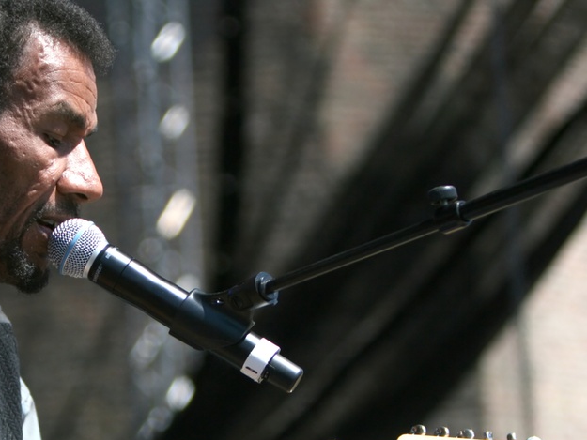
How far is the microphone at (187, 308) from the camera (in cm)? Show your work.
Edge pixels: (51, 233), (302, 371)
True size across the line of sight ~ 25.9 cm
Size in pixels = sqrt((302 - 51)**2 + (371 - 233)**2) = 286 px
Focal length ~ 4990 px
Distance = focal length * true size / size in pixels = 4990 * 25.9 / 286 = 451.9 cm
